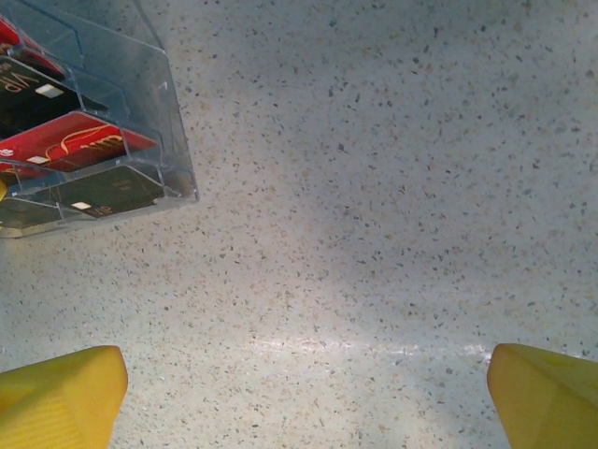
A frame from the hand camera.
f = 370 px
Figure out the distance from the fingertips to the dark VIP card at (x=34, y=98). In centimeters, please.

The dark VIP card at (x=34, y=98) is 20.0 cm away.

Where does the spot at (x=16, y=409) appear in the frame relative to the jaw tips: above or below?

The spot at (x=16, y=409) appears below the jaw tips in the frame.

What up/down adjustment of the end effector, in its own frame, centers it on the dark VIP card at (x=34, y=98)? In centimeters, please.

In the gripper's frame, the vertical correction needed to align with the dark VIP card at (x=34, y=98) is 4.9 cm up.

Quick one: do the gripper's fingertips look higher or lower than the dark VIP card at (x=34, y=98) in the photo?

In the photo, the gripper's fingertips appear lower than the dark VIP card at (x=34, y=98).

